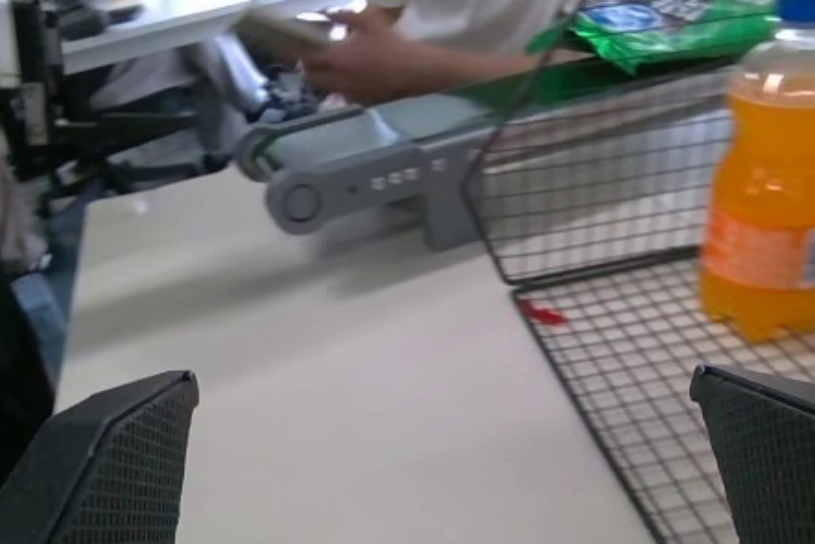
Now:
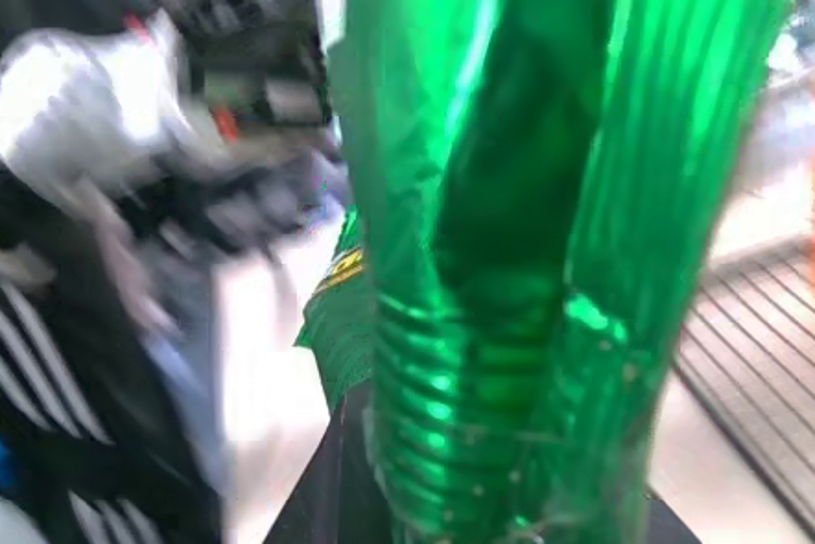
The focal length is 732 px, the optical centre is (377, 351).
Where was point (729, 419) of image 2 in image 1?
[592, 412]
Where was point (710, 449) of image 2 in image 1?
[570, 440]
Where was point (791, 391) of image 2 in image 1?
[657, 391]
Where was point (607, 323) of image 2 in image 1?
moved
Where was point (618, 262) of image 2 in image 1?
moved
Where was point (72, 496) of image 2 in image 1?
out of view
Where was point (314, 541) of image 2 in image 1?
on the gripper
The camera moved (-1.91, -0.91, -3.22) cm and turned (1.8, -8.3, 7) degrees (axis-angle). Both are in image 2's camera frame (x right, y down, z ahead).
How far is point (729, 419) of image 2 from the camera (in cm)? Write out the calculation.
Same point in image 1: (592, 412)
Lens distortion: small
Without the rotation = (592, 412) rotated by (-1.8, 8.3, -7) degrees = (722, 404)
Disparity in y = 404 − 419 = -15 px
Pixels from centre = 404 − 351 = 53 px
Depth = (focal length × move down − pixels from centre × move ahead) ÷ disparity = (732 × (-0.91) − 53 × (-3.22)) ÷ (-15) = (-666.12 − (-170.66)) ÷ (-15) = -495.46 ÷ (-15) = 33.0 cm
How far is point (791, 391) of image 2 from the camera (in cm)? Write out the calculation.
Same point in image 1: (657, 391)
Lens distortion: small
Without the rotation = (657, 391) rotated by (-1.8, 8.3, -7) degrees = (792, 374)
Disparity in y = 374 − 391 = -17 px
Pixels from centre = 374 − 351 = 23 px
Depth = (focal length × move down − pixels from centre × move ahead) ÷ disparity = (732 × (-0.91) − 23 × (-3.22)) ÷ (-17) = (-666.12 − (-74.06)) ÷ (-17) = -592.06 ÷ (-17) = 34.8 cm
